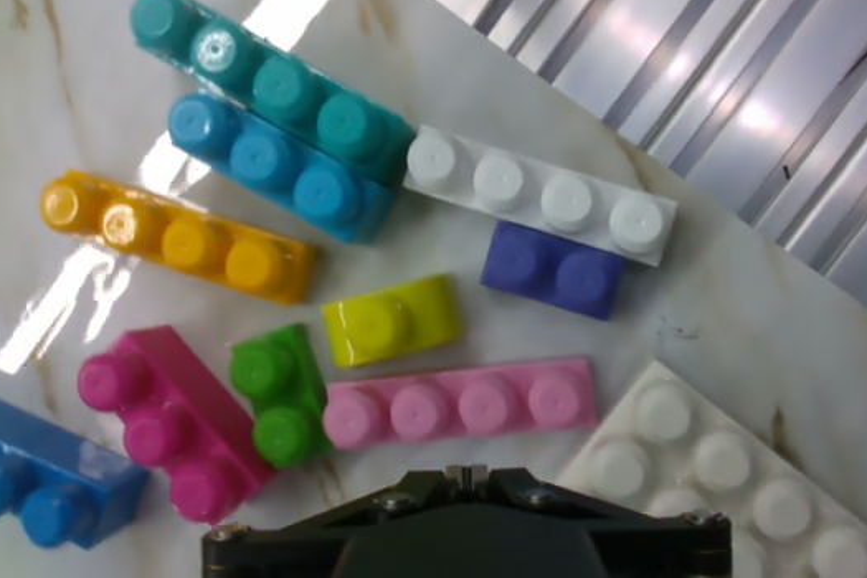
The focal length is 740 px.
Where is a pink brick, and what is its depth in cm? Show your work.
Location: (147, 382)
Edge pixels: (112, 346), (244, 499)
Size in pixels = √((244 - 112)² + (499 - 346)²) = 202 px
Real size ≈ 9.1 cm
Depth = focal length · real size / size in pixels = 740 · 9.1 / 202 = 33.3 cm
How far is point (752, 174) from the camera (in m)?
0.360
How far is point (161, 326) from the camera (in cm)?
37.7
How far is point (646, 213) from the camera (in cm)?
32.4
